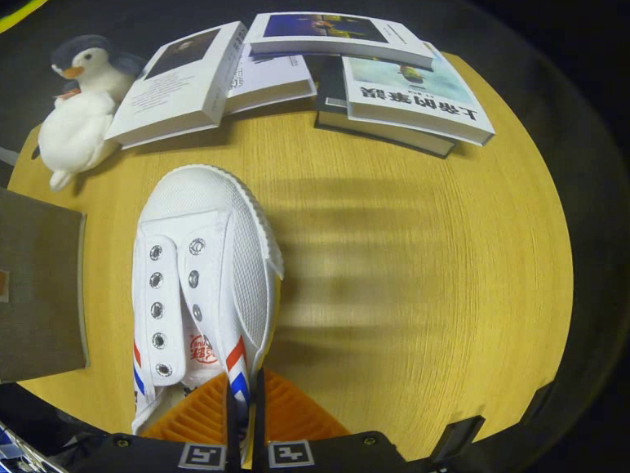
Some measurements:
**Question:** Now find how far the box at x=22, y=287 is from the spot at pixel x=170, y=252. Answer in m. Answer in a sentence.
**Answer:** It comes to 0.272 m.

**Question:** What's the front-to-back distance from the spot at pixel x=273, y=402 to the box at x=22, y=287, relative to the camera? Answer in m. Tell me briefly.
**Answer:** About 0.071 m further away.

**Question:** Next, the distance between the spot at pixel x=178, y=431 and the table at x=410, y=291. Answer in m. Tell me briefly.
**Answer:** Looks like 0.262 m.

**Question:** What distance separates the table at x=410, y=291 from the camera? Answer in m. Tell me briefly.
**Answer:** 0.275 m or so.

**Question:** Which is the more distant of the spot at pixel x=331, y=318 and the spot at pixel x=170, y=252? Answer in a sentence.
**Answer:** The spot at pixel x=331, y=318 is farther.

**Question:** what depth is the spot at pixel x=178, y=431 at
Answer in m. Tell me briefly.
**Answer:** Approximately 0.061 m.

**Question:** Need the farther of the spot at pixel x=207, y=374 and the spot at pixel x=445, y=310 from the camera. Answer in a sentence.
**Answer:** I'd go with the spot at pixel x=445, y=310.

